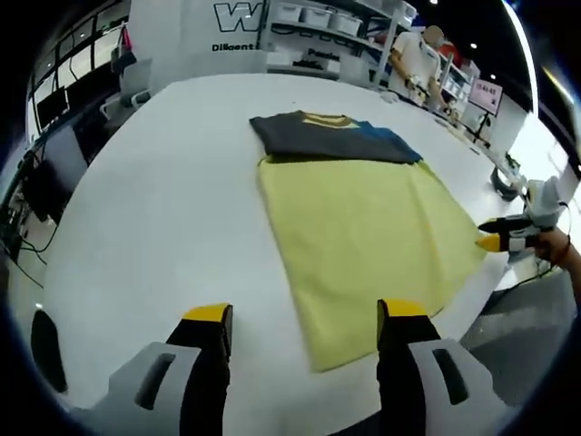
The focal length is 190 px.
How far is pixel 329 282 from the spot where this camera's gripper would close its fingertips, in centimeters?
4.5

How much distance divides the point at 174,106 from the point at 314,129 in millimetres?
391

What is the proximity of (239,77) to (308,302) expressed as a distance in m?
0.927

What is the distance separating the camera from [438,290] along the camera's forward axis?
0.160 m

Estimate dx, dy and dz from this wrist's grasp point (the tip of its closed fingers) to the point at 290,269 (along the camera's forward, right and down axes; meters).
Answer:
(0.034, -0.002, -0.007)

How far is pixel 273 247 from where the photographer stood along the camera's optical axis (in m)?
0.170

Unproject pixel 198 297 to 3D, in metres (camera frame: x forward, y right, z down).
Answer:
(0.129, -0.076, 0.062)

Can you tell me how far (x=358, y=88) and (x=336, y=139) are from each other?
918 millimetres

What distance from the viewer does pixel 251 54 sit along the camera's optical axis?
0.785 meters

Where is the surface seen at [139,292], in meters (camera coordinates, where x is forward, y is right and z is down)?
(0.116, -0.134, 0.064)

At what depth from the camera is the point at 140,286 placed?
119 mm

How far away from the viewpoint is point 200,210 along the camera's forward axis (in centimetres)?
18.3

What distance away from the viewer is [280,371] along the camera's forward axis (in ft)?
0.341

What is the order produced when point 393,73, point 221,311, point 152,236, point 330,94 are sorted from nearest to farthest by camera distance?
1. point 221,311
2. point 152,236
3. point 330,94
4. point 393,73

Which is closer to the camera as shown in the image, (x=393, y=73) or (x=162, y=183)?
(x=162, y=183)

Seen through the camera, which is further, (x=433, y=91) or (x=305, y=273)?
(x=433, y=91)

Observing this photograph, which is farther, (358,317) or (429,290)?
(429,290)

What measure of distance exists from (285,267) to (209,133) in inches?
10.54

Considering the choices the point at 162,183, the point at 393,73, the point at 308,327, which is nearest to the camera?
the point at 308,327

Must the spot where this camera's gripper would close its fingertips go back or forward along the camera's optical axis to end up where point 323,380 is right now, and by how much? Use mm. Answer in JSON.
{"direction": "back", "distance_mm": 22}

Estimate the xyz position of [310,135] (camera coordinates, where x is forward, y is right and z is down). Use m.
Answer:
(0.307, 0.027, -0.140)

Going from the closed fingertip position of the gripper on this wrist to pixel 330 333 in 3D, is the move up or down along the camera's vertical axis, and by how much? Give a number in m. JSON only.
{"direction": "down", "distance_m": 0.038}

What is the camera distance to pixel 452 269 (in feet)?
0.591

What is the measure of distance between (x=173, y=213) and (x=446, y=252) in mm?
334

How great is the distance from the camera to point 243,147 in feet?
0.880

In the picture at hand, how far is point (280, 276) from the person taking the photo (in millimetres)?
153

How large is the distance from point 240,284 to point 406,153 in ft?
1.299
